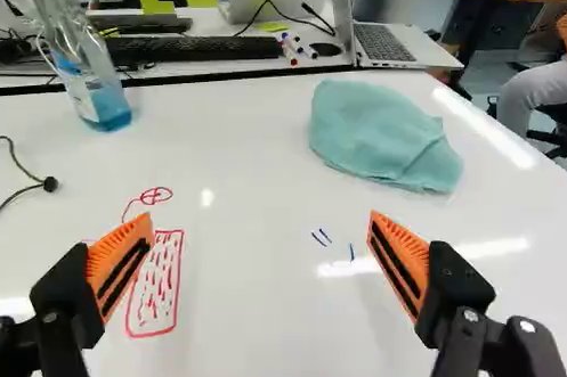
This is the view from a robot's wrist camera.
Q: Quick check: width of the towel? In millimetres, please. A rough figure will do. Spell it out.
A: One hundred eighty-eight millimetres.
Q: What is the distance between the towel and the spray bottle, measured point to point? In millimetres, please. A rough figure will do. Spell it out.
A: Four hundred eighteen millimetres.
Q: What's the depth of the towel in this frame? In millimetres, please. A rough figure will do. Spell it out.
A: Three hundred fifty-eight millimetres.
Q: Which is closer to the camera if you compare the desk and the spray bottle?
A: The desk.
